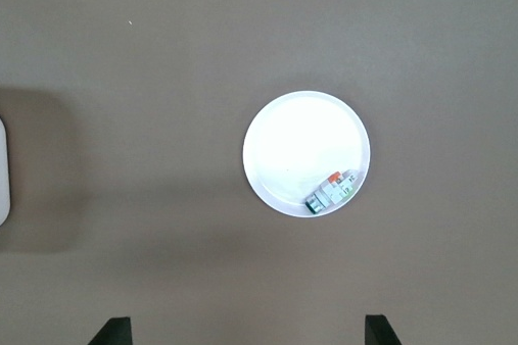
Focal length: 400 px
wrist image vertical delta from the gripper's centerline to the pink plate near 307,154 = up by 0.046 m
sideways move to the pink plate near 307,154 = right by 0.062 m
the pink plate near 307,154 approach depth from the gripper tips = 0.436 m
